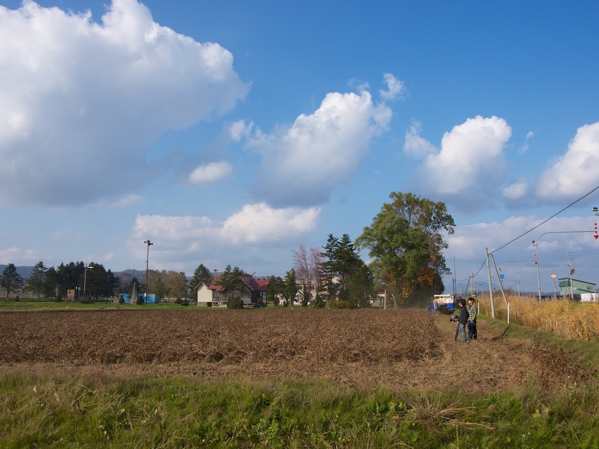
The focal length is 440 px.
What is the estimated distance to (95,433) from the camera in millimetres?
6678

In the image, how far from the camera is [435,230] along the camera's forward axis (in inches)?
2750

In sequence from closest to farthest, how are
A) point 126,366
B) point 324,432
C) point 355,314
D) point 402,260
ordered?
1. point 324,432
2. point 126,366
3. point 355,314
4. point 402,260

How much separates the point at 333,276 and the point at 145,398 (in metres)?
68.4

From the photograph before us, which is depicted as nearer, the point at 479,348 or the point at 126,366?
the point at 126,366

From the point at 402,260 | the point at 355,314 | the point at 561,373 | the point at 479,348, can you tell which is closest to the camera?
the point at 561,373

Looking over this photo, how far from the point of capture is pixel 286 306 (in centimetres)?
7517

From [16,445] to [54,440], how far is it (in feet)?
1.54

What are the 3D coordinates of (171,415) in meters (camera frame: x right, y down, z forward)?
(-1.99, 2.99, 6.94)

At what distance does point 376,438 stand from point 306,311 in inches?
1711

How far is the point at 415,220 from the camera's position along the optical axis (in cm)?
7008

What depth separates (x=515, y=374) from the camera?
35.4ft

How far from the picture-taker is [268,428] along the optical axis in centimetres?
665

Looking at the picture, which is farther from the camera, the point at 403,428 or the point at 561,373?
the point at 561,373

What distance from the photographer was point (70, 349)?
1502 centimetres

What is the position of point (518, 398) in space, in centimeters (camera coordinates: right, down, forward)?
(375, 299, 742)

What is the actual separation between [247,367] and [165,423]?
565 centimetres

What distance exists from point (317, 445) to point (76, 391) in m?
4.31

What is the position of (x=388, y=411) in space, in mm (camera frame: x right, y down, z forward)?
(1433, 3014, 7045)

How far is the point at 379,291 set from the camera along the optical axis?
7803 centimetres

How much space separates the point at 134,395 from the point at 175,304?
73.9 m

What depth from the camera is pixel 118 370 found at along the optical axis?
11852 mm

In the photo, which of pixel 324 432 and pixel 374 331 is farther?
pixel 374 331
